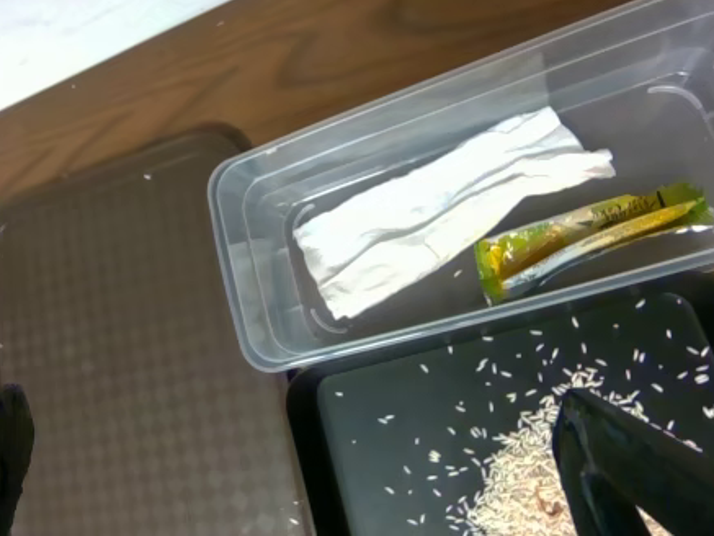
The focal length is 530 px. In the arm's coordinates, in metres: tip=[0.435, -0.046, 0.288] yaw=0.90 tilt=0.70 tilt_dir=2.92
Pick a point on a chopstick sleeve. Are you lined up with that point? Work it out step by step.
Chopstick sleeve: pixel (430, 216)
Where the gripper would land if lowered straight down: (434, 365)
Error right in the image ≈ 0.003 m
Error up in the image ≈ 0.102 m
Image right, in the arm's axes = (cos(yaw), sin(yaw)) = (cos(0.90), sin(0.90)) = (0.622, 0.783)
Image up, in the arm's axes = (-sin(yaw), cos(yaw)) = (-0.783, 0.622)
Move = error right × image right + error up × image up = 0.003 × (0.622, 0.783) + 0.102 × (-0.783, 0.622) = (-0.078, 0.066) m
Goal = tip + move = (0.435, -0.046) + (-0.078, 0.066) = (0.357, 0.020) m
Distance to move = √((-0.078)² + 0.066²) = 0.102 m
Lined up (within 0.02 m)? 0.102 ≥ 0.02, so no
